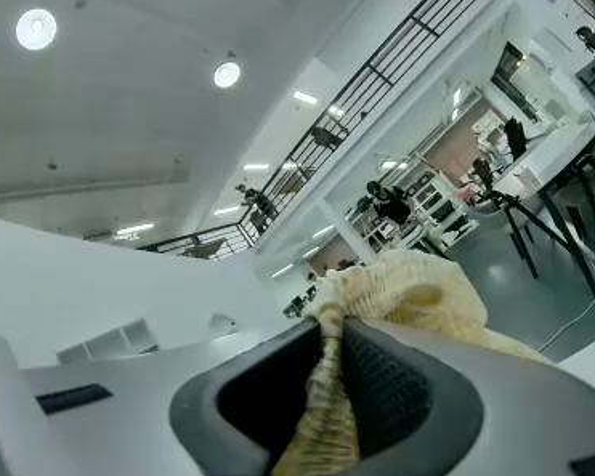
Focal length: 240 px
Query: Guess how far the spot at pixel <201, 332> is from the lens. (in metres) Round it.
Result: That's 3.01 m.
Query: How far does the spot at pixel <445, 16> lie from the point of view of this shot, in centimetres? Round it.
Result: Somewhere near 274 cm.
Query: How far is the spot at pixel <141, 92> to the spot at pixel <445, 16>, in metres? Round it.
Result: roughly 6.20 m
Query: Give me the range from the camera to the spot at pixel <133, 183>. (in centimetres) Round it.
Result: Close to 606 cm.
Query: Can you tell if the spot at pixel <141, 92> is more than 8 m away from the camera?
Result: Nope
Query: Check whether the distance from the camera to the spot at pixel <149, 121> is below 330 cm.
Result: Nope
